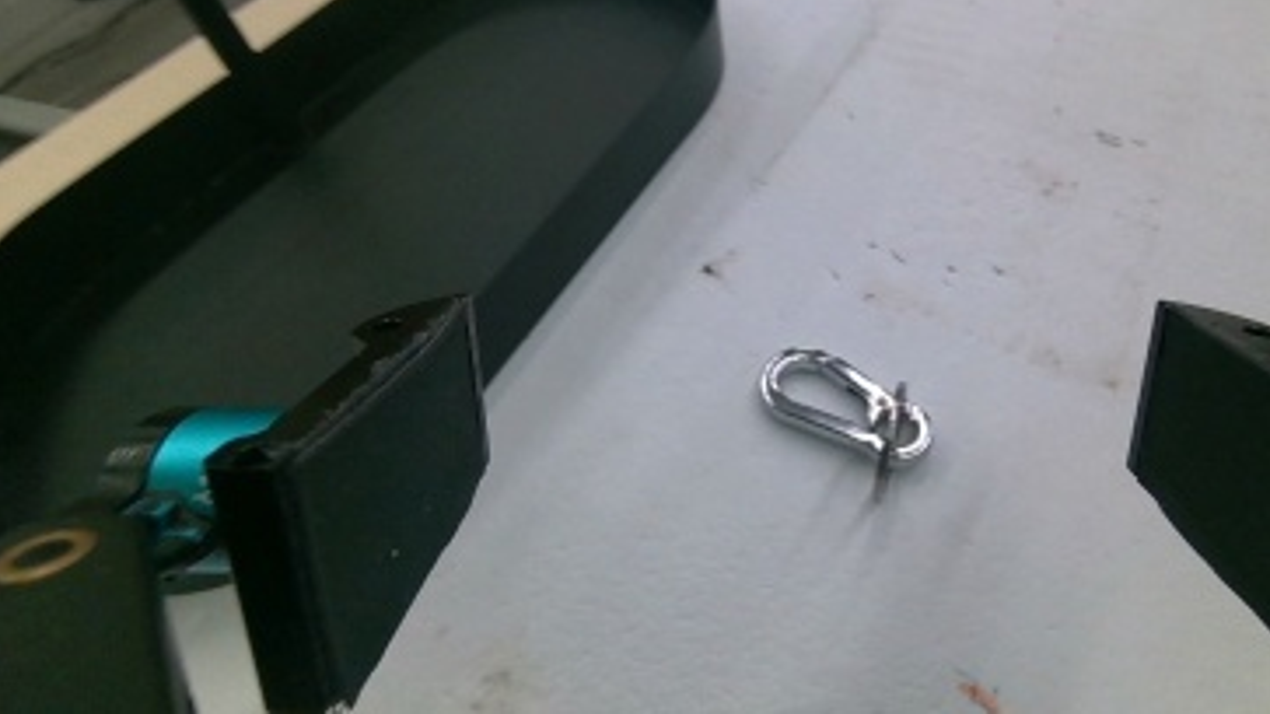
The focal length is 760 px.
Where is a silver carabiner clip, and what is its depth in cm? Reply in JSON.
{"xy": [893, 414], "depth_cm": 20.2}
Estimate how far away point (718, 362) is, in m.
0.220
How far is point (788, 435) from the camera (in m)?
0.204
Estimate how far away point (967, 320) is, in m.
0.222
